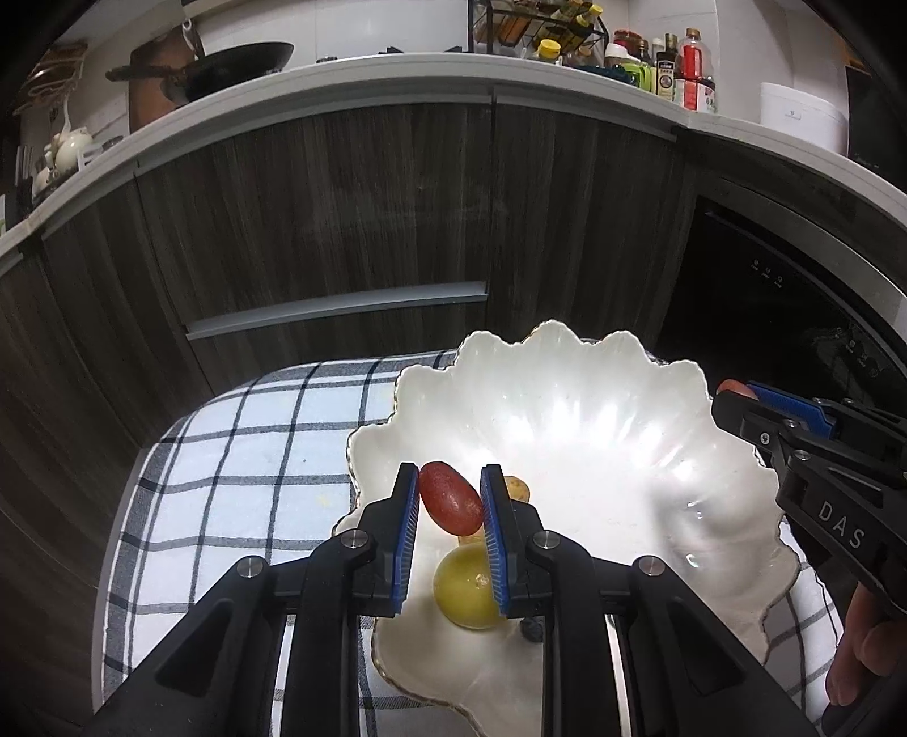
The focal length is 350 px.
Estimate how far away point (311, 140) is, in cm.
37.8
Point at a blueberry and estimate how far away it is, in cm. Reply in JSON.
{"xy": [530, 625], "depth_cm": 15.2}
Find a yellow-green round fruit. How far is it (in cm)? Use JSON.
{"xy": [464, 597], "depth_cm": 14.3}
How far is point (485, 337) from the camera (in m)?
0.259
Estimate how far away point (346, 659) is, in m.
0.042
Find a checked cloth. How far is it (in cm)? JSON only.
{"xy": [247, 474], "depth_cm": 23.9}
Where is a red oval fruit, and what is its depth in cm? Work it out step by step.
Position in the image: (452, 502)
Opposite edges: (420, 470), (478, 528)
Apparent size = sqrt((478 - 420)**2 + (528 - 470)**2) = 82 px
Physical size ~ 2.8 cm
Distance from the camera = focal length * physical size / apparent size = 350 * 2.8 / 82 = 12.0 cm
